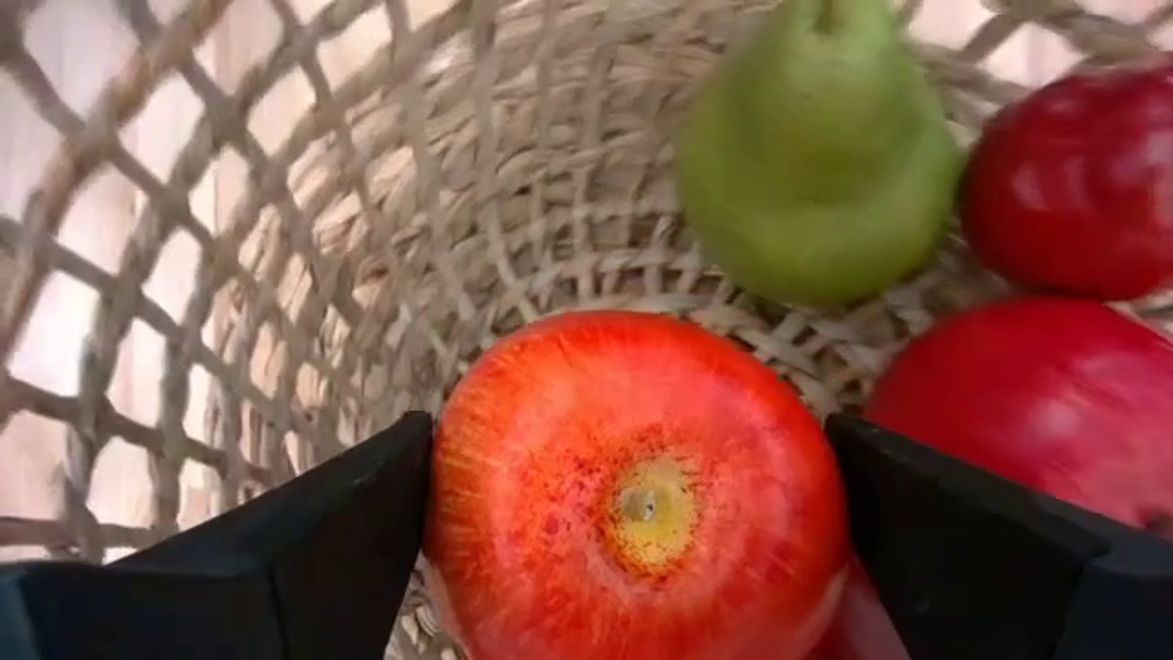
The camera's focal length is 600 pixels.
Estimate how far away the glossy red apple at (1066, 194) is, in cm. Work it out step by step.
Physical span: about 5.4 cm
Edges: (1066, 77), (1066, 292)
Span in the image = 292 - 77 = 215 px
Depth = focal length * physical span / span in the image = 600 * 5.4 / 215 = 15.1 cm
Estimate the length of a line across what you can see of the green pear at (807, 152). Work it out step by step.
Physical span: about 7.7 cm
Edges: (750, 41), (879, 290)
Span in the image = sqrt((879 - 750)^2 + (290 - 41)^2) = 280 px
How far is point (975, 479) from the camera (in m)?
0.08
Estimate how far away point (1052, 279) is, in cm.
14.6
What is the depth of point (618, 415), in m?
0.09
